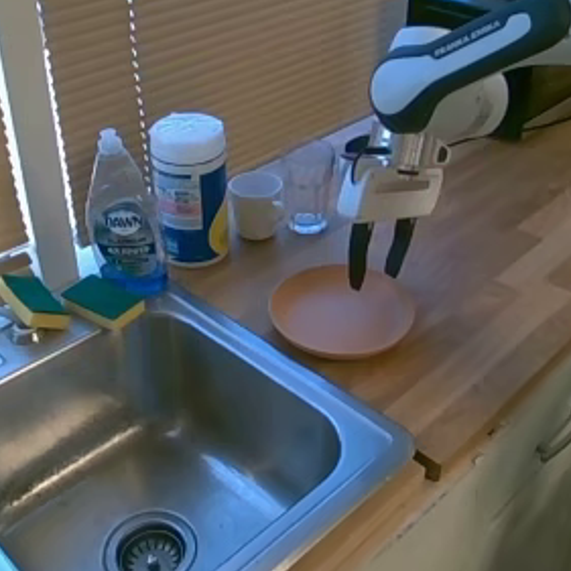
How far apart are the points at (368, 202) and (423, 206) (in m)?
0.140
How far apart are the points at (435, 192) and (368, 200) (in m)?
0.164
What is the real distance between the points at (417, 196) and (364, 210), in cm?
12.4
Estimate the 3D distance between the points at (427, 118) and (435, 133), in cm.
4.5
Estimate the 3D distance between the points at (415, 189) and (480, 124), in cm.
16.7
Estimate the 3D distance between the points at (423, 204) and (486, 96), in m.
0.225
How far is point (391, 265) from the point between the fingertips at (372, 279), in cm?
4.4
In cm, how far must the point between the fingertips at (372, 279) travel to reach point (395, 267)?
4.4
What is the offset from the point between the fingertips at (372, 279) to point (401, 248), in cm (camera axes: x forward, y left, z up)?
1.4, -4.2, 4.2
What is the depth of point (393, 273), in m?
1.157
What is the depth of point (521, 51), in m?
0.818
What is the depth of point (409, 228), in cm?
114.4
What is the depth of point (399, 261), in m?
1.149
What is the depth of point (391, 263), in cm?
115.8
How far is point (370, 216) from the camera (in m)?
1.048
